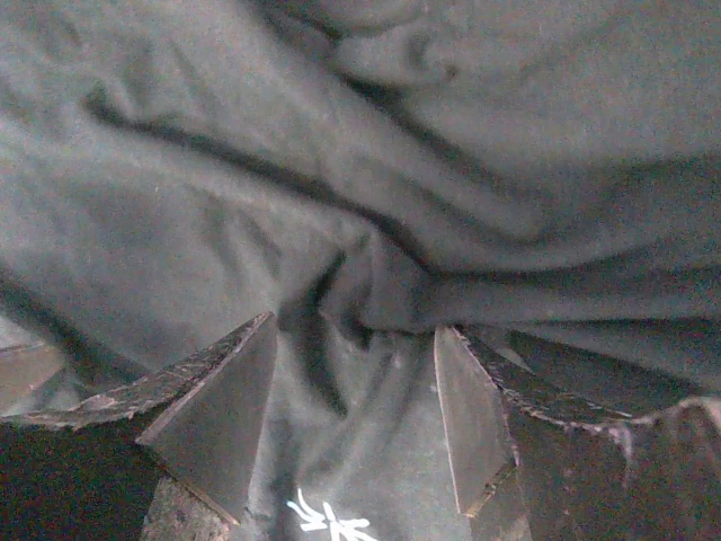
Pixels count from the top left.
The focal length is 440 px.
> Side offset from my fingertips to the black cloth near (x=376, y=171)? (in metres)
Right by 0.007 m
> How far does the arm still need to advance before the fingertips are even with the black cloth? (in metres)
Approximately 0.022 m
